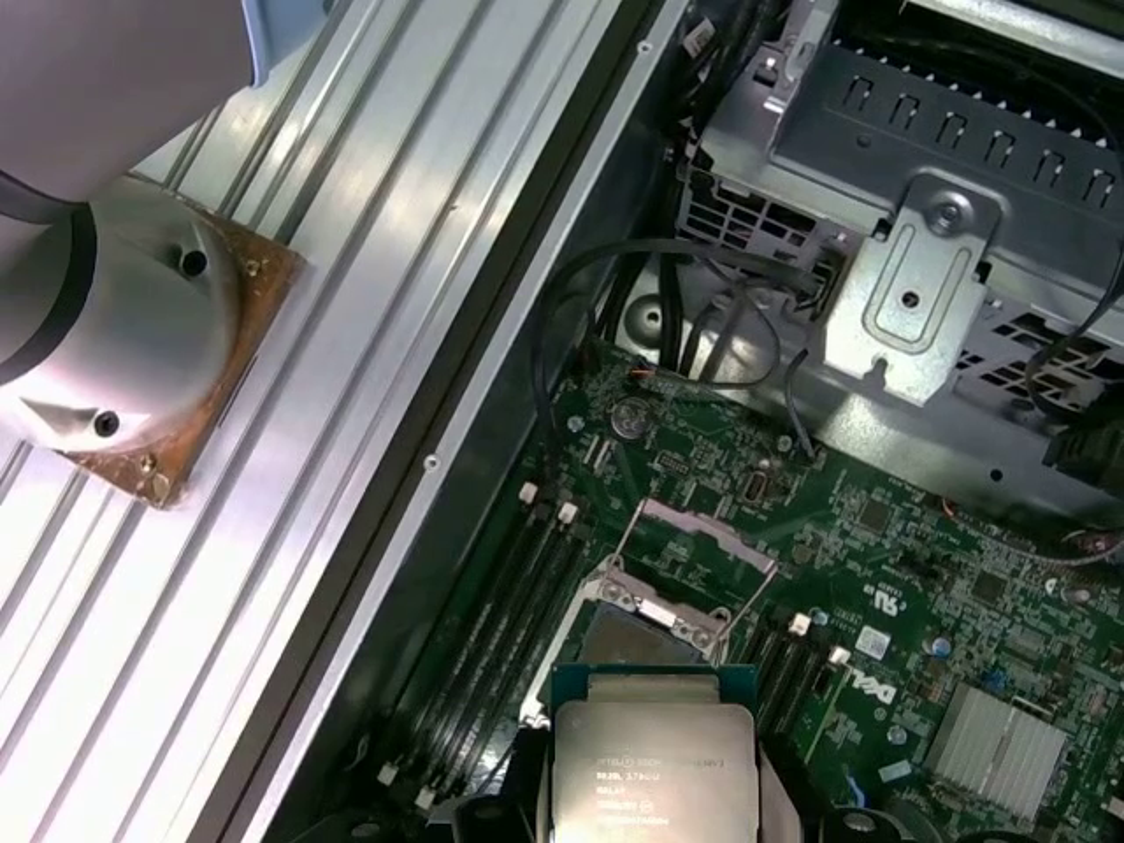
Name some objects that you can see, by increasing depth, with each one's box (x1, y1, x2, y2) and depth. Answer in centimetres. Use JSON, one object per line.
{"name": "black cable", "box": [692, 0, 760, 137], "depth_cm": 24.5}
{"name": "black cable", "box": [725, 0, 780, 91], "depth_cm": 24.6}
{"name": "black cable", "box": [529, 239, 818, 474], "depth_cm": 24.9}
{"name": "silver heatsink", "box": [926, 683, 1066, 820], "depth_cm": 29.9}
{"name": "black memory slot", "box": [753, 629, 785, 699], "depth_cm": 31.9}
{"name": "green computer motherboard", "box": [395, 346, 1124, 841], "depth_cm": 32.0}
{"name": "black memory slot", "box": [425, 522, 558, 780], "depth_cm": 32.9}
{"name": "black memory slot", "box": [444, 539, 583, 792], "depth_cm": 33.0}
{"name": "black memory slot", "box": [407, 508, 557, 767], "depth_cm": 33.4}
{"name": "black cable", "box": [702, 260, 782, 386], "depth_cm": 34.8}
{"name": "black cable", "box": [678, 302, 718, 378], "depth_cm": 36.0}
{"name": "black cable", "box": [659, 255, 683, 369], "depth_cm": 36.3}
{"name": "black cable", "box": [597, 255, 648, 342], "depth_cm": 36.8}

